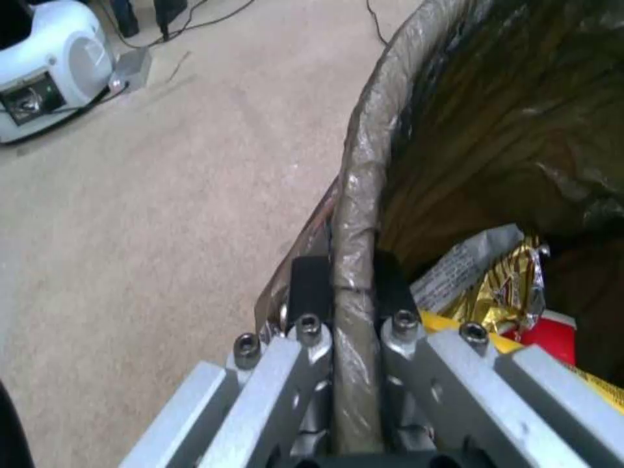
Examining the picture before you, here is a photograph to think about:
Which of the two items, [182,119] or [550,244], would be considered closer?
[550,244]

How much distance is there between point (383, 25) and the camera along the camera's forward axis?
48.66 inches

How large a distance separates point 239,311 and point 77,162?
0.788m

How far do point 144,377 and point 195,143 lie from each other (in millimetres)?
572

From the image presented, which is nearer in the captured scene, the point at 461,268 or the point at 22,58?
the point at 461,268

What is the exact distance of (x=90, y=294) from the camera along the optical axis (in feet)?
2.334

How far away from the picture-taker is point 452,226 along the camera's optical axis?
24.5 cm

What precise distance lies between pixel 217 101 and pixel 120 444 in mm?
847

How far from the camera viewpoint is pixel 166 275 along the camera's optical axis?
0.711 m

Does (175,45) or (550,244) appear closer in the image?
(550,244)

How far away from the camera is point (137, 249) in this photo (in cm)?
76.8

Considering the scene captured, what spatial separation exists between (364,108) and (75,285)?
2.758 feet

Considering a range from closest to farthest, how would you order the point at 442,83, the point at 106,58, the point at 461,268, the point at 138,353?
the point at 442,83 < the point at 461,268 < the point at 138,353 < the point at 106,58

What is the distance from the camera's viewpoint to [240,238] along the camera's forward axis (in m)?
0.741

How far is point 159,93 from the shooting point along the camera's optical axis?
1.202 meters

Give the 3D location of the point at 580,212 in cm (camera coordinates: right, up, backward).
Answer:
(19.7, 1.3, -22.9)

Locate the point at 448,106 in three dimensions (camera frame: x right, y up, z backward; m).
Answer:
(0.074, 0.052, -0.170)

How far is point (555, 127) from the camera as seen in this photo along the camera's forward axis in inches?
7.73

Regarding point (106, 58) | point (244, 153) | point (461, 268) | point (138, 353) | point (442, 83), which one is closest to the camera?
point (442, 83)

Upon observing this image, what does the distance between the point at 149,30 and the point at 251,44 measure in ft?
2.091

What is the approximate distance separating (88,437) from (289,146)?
0.661 m

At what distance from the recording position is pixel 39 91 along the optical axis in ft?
3.547

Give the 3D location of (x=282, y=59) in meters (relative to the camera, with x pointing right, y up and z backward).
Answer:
(-0.104, 0.503, -1.205)
